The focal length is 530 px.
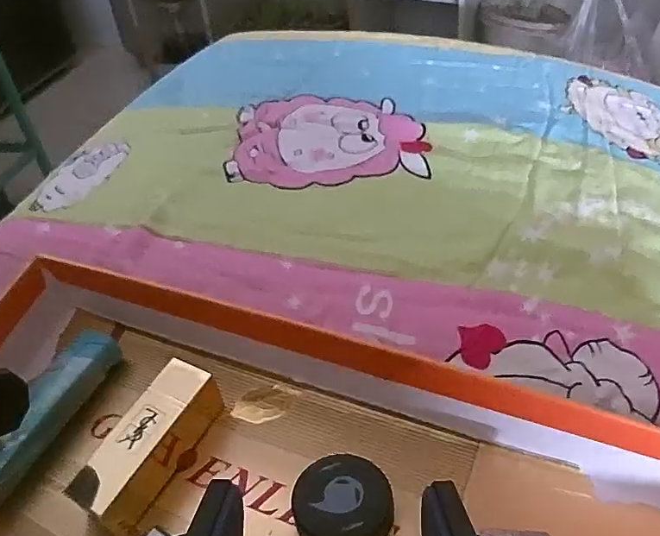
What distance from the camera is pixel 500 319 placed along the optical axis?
19.6 centimetres

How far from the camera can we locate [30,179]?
156.9 cm

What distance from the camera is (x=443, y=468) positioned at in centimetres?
15.3

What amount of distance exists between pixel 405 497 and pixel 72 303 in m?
0.163

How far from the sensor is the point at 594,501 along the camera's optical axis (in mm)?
138

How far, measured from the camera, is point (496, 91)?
330 millimetres

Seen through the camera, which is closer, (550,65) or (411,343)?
(411,343)

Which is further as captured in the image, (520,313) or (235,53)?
(235,53)

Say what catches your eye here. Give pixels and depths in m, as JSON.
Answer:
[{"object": "teal lighter", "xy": [78, 369], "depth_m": 0.181}, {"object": "table", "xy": [518, 215], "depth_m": 0.238}, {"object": "gold box", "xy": [157, 448], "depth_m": 0.150}, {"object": "black round cap", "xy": [347, 506], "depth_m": 0.137}]

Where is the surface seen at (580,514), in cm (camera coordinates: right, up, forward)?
(7.7, -7.2, 13.6)

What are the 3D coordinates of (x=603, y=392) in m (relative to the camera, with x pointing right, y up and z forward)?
(0.098, -0.041, 0.169)

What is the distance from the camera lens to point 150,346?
198mm

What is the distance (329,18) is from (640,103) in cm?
147.0

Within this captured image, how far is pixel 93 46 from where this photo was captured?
2.419m

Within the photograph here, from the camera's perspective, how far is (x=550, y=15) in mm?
1462

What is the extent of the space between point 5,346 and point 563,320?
22.6 cm

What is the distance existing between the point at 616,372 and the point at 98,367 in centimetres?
19.4

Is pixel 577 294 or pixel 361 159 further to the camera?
pixel 361 159
